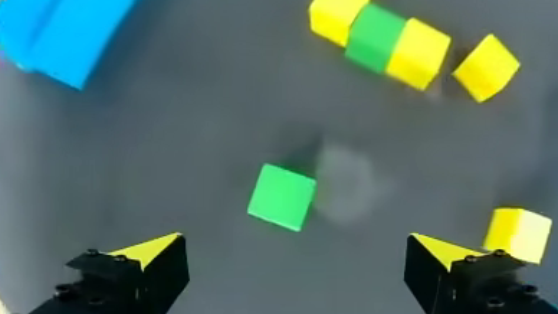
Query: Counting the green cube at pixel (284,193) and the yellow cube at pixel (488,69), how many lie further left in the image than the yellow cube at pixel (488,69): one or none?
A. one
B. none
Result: A
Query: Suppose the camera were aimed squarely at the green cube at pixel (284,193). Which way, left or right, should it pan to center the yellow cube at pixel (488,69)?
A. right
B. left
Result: A
